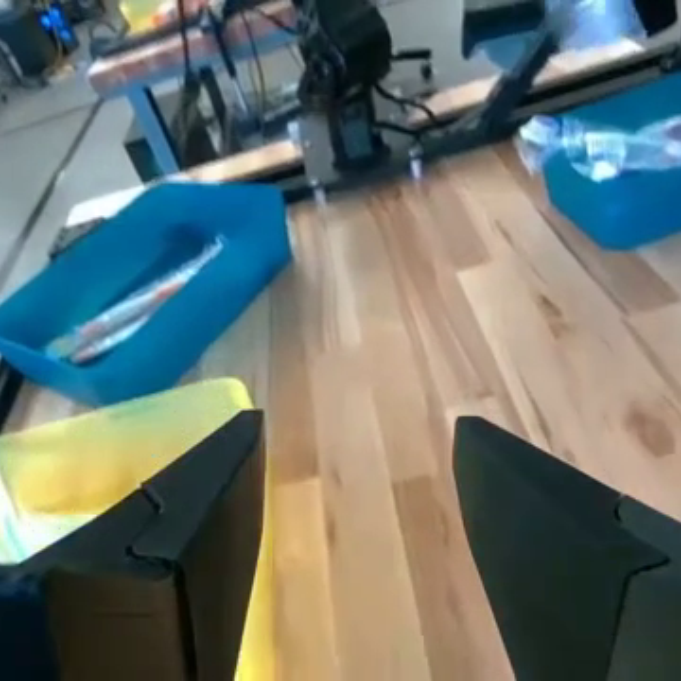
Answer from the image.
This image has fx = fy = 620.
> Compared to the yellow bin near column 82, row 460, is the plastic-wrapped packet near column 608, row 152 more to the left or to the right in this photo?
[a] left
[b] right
[b]
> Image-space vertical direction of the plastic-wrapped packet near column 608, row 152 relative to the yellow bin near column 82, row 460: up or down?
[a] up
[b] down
[a]
